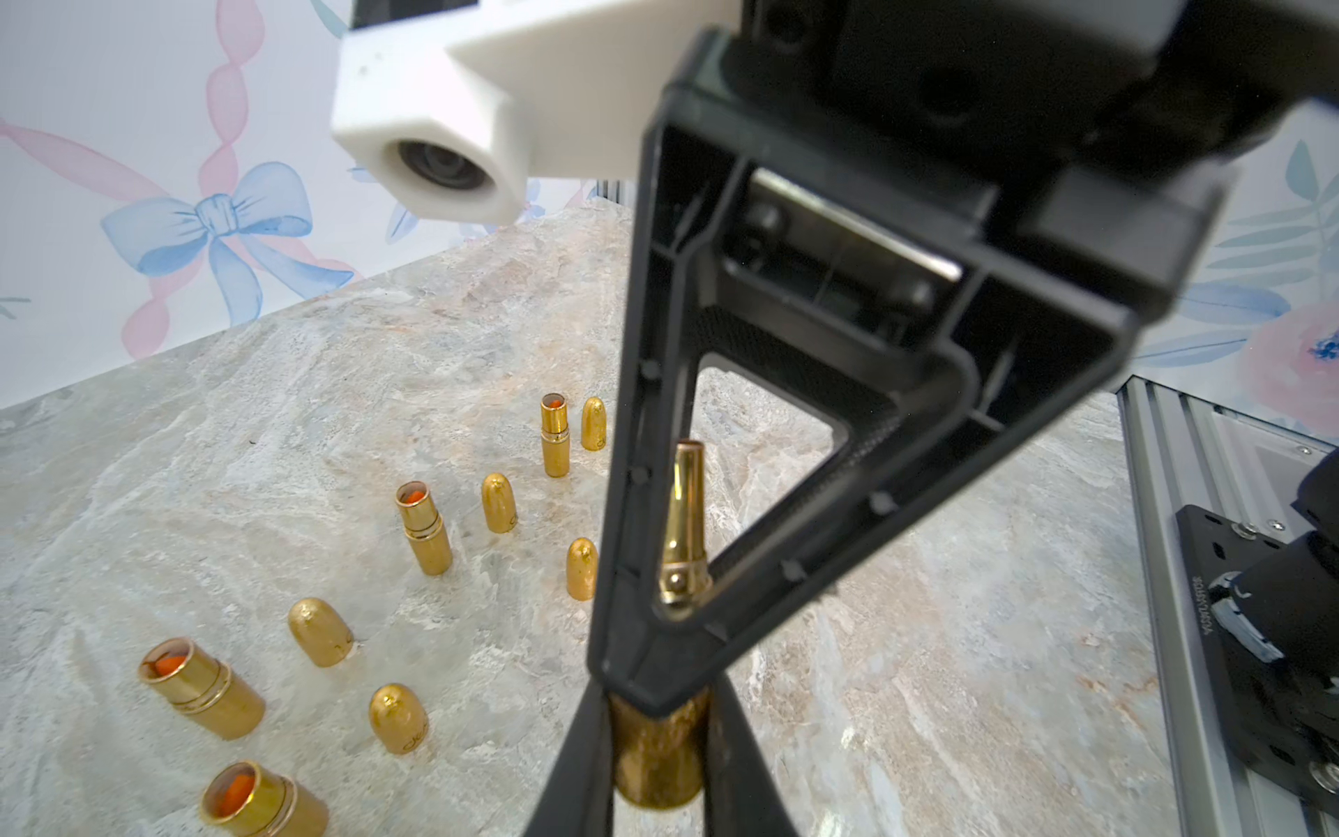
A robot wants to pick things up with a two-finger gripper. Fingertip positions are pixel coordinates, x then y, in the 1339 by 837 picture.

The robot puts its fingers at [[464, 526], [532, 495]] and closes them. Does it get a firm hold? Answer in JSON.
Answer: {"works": true}

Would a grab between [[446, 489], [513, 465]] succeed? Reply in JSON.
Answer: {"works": false, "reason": "misses"}

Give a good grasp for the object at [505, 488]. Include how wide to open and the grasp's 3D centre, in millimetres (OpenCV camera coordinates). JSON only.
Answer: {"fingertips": [[477, 509], [524, 511]], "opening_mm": 30, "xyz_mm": [-102, 52, 301]}

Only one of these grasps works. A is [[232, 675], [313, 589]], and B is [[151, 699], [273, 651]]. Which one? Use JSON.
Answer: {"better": "B", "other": "finger_hits_object"}

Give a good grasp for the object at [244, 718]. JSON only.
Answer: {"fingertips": [[156, 747], [259, 647]]}

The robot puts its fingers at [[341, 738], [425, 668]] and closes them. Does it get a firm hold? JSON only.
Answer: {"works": false, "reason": "slips"}

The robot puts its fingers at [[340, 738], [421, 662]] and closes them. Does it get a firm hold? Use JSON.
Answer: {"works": false, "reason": "slips"}

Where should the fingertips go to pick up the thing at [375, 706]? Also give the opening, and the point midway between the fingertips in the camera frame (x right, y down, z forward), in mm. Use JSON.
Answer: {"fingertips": [[363, 770], [444, 690]], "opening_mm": 39, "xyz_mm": [-116, 130, 214]}

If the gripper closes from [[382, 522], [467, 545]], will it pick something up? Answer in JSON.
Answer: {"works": true}

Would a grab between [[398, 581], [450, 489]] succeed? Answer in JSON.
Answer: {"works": true}

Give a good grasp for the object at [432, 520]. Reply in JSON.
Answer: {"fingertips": [[386, 549], [461, 516]]}

